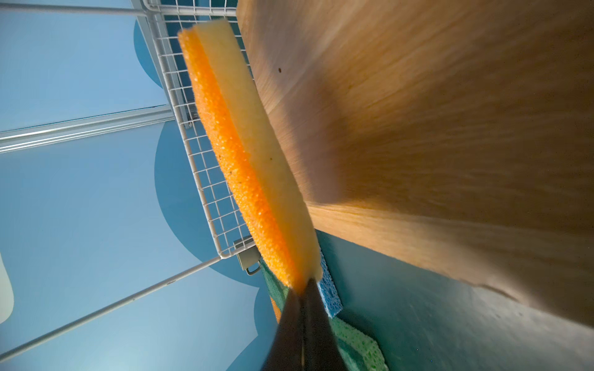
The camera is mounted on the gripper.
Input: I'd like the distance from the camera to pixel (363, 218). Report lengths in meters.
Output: 0.115 m.
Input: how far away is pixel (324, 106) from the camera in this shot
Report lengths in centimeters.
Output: 11.2 cm.
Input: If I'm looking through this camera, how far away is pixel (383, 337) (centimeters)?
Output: 14.7 cm.
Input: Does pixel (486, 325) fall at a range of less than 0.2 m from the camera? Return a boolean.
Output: True
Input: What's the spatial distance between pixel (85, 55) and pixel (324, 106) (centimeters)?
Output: 47.6 cm.
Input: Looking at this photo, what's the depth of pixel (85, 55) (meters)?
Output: 0.355 m.
